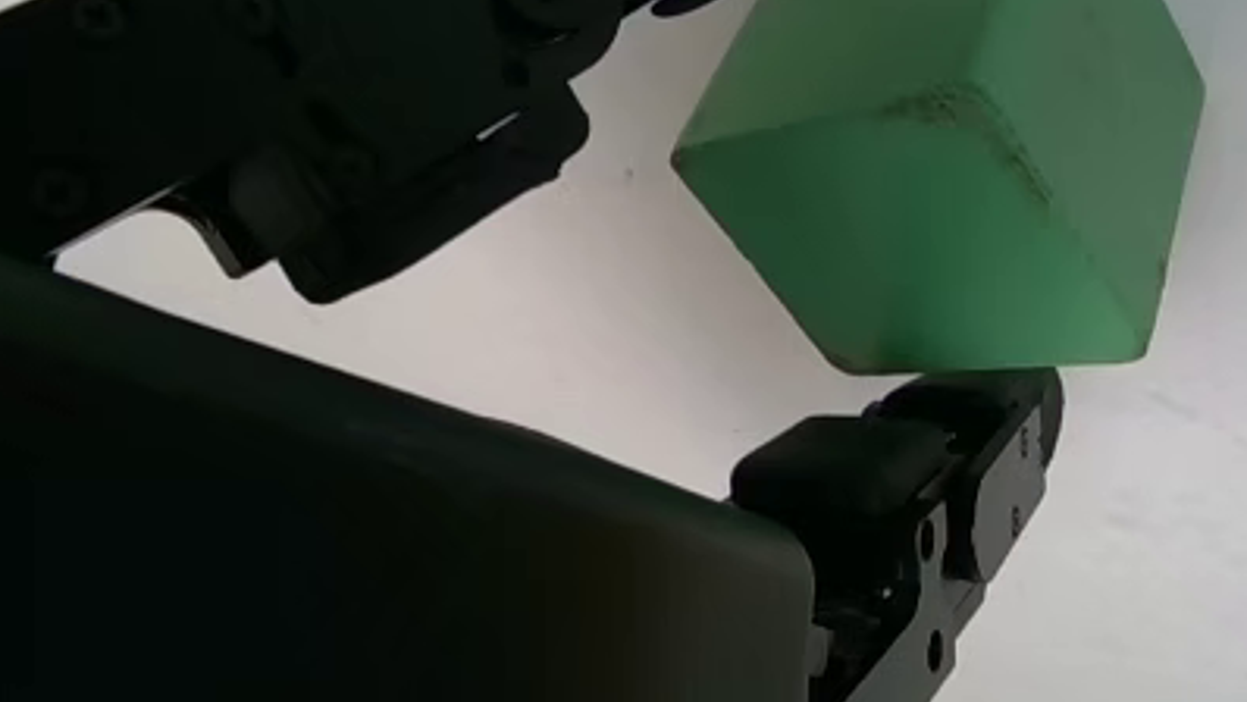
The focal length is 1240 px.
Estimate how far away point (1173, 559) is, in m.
0.279
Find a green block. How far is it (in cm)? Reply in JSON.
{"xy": [950, 120], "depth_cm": 13.6}
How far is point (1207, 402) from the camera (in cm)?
23.3
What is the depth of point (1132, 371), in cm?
23.5
